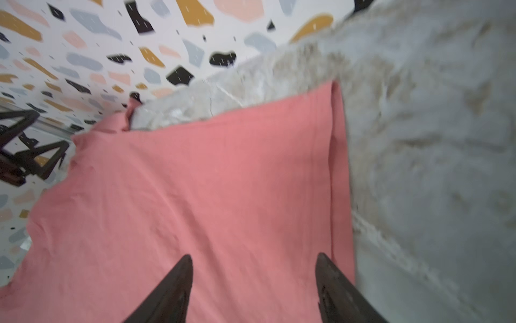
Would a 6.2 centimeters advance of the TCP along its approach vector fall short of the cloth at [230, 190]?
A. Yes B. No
A

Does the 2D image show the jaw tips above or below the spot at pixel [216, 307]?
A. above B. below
A

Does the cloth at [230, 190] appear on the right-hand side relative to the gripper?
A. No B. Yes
A

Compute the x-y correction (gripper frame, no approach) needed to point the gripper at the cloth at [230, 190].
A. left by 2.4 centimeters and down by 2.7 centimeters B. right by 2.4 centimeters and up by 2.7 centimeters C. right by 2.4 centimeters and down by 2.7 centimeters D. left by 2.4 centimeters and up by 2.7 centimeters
A

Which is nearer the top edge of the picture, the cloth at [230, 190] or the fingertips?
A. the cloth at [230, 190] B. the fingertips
A

